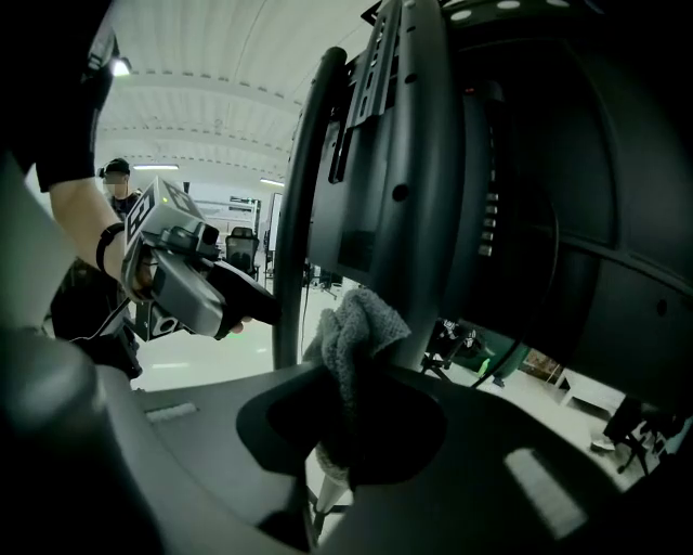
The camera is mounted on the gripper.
**Question:** Depth of the spot at [324, 280] minus depth of the cloth at pixel [353, 331]? Give it in m.
**Answer:** 3.64 m.

**Question:** need distance the cloth at pixel [353, 331] to the spot at [444, 376]
Give it in m.
**Answer:** 1.57 m.

**Question:** Which one is more distant from the lens: the spot at [453, 364] or the spot at [441, 332]?
**Answer:** The spot at [453, 364].

**Question:** Next: depth of the spot at [272, 152] minus depth of the spot at [444, 376]. Give it in m.
**Answer:** 1.67 m.

